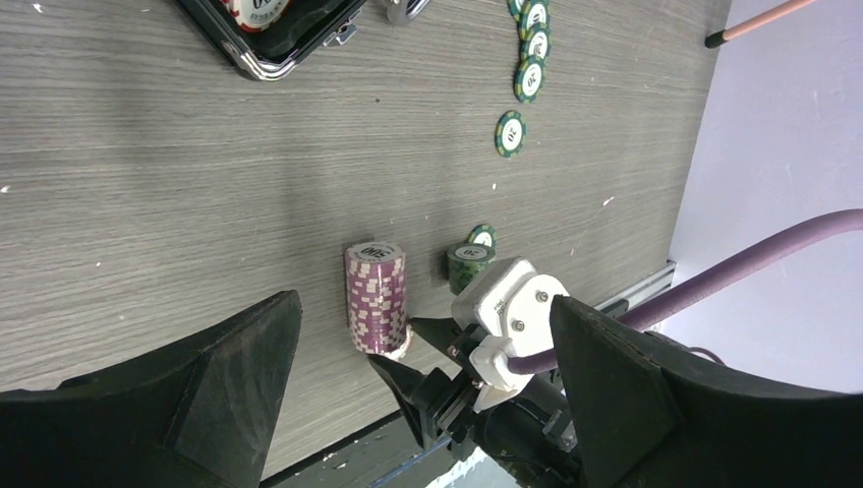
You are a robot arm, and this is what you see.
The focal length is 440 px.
The green chip at (511,132): how far in front of the fingers, along the direction the hand points? No need to be exact.
Answer:
24 cm
hmm, the green chip at (511,132)... left of my hand or right?
Answer:
right
